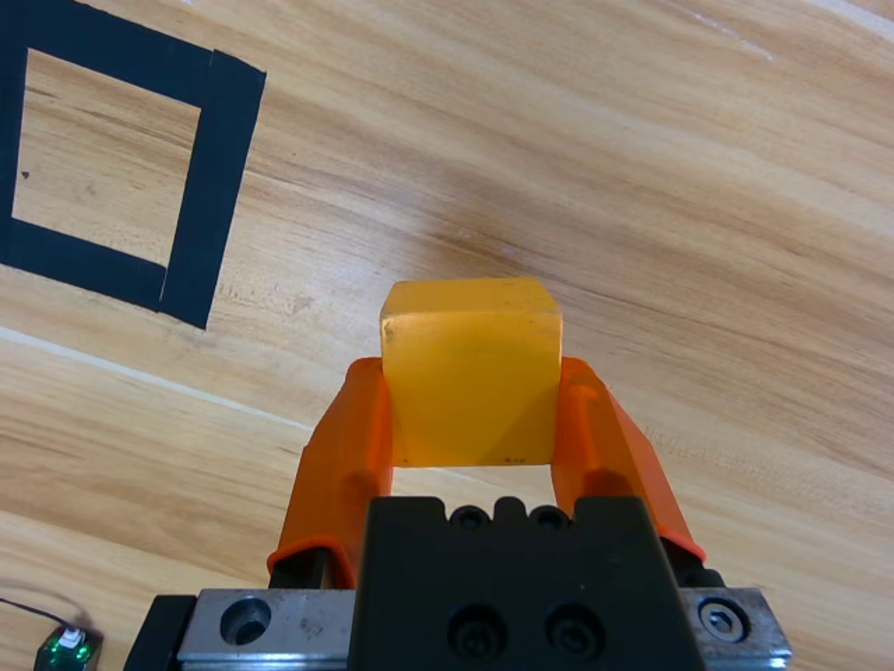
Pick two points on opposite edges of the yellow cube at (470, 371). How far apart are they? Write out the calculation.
Real span ≈ 4.1 cm
Opposite edges: (384, 373), (558, 370)
Span in the image = √((558 − 384)² + (373 − 370)²) = 174 px
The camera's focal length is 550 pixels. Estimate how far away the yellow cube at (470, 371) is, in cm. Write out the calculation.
Depth = focal length × real span / span in the image = 550 × 4.1 / 174 = 13.0 cm
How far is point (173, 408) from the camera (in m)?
0.236
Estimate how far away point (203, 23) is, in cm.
18.9
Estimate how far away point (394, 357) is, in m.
0.128
